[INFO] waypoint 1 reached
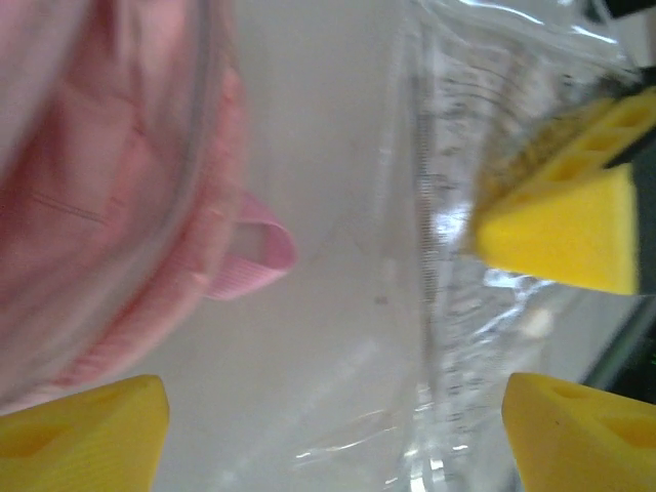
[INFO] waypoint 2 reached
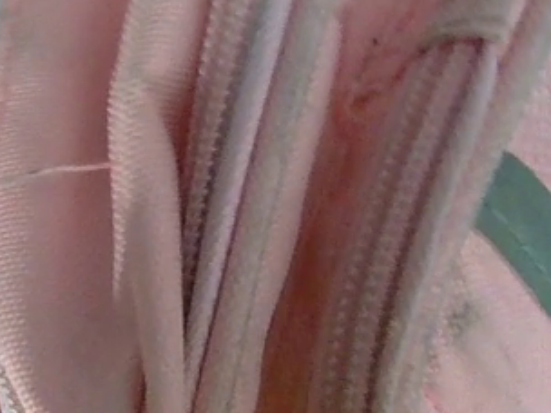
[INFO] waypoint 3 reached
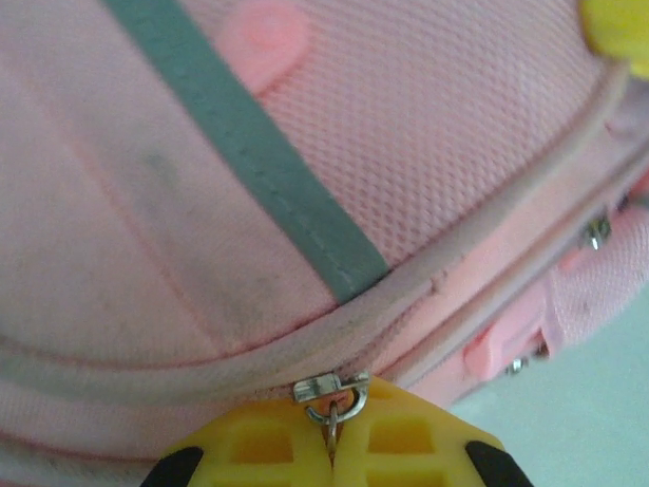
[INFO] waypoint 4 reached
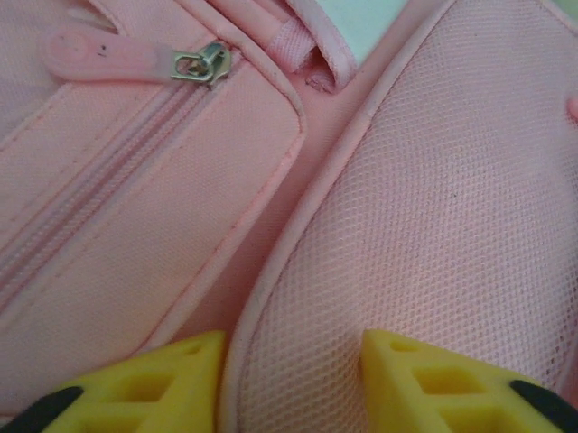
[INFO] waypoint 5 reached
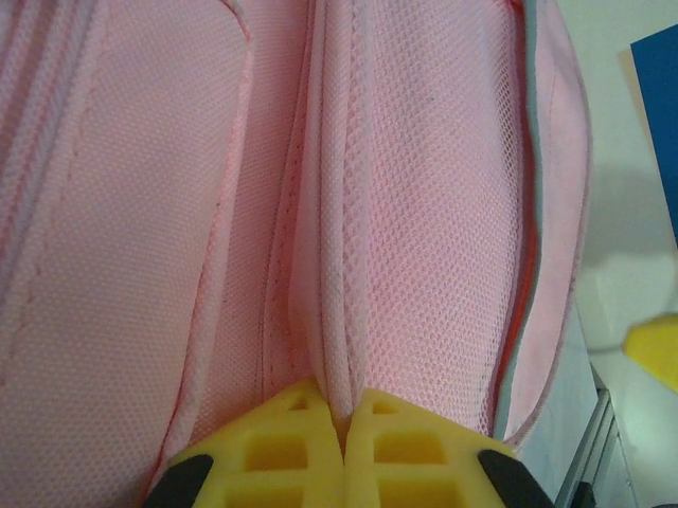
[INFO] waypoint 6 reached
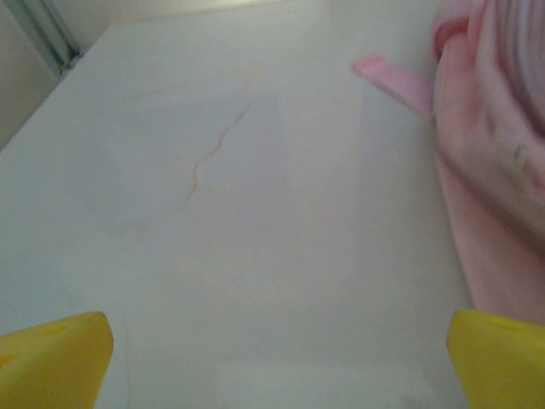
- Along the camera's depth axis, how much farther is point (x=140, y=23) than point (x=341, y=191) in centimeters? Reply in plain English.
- Depth difference is 22.1 centimeters.
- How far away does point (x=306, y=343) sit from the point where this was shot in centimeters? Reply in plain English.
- Somewhere near 14.2 centimeters.
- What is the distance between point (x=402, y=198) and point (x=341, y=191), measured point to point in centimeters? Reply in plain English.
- The distance is about 3.3 centimeters.
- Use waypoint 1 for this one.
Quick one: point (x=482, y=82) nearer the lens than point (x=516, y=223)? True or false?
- false
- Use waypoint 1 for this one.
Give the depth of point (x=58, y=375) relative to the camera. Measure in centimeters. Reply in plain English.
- 12.2 centimeters.
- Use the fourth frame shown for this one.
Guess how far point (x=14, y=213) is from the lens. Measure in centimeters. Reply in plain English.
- It's 7.9 centimeters away.
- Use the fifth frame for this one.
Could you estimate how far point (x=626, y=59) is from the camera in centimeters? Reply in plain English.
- 56.0 centimeters.
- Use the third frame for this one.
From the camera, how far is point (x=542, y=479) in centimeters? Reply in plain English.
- 24.0 centimeters, roughly.
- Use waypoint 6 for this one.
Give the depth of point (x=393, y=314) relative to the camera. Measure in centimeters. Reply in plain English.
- It's roughly 14.4 centimeters from the lens.
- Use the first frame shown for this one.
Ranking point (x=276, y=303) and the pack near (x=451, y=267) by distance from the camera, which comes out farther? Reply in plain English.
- I think the pack near (x=451, y=267).
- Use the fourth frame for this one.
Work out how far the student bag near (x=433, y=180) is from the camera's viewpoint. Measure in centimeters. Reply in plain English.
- 10.8 centimeters from the camera.
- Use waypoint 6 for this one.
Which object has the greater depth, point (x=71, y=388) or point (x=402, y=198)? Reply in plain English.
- Probably point (x=402, y=198).
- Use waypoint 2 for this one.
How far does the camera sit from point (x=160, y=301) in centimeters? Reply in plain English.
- Close to 7.9 centimeters.
